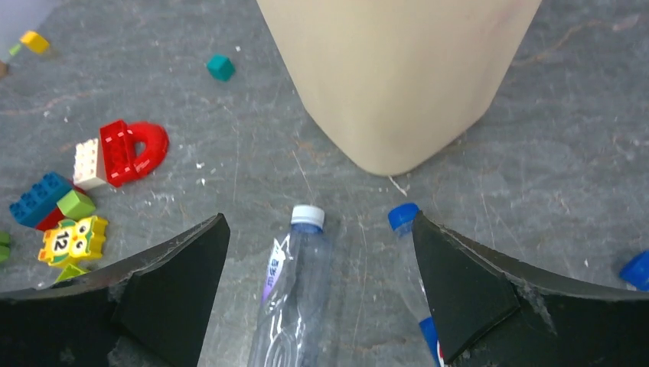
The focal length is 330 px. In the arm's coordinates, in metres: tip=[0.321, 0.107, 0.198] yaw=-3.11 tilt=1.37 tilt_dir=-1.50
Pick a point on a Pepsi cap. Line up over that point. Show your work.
Pepsi cap: at (402, 216)
Spot straight below the gripper: (357, 292)
Offset right in the image: about 0.047 m
Offset up in the image: about 0.058 m
Image right, in the arm's axes = (cos(yaw), sin(yaw)) = (cos(-3.11), sin(-3.11)) = (-1.000, -0.032)
Image up, in the arm's axes = (-sin(yaw), cos(yaw)) = (0.032, -1.000)
Move = offset right * image right + offset up * image up = 0.047 * (-1.000, -0.032) + 0.058 * (0.032, -1.000) = (-0.045, -0.060) m
Target = tip + move = (0.321, 0.107) + (-0.045, -0.060) = (0.276, 0.047) m
Distance to move = sqrt((-0.045)^2 + (-0.060)^2) = 0.075 m
Lined up before moving (within 0.02 m)? 0.075 >= 0.02, so no
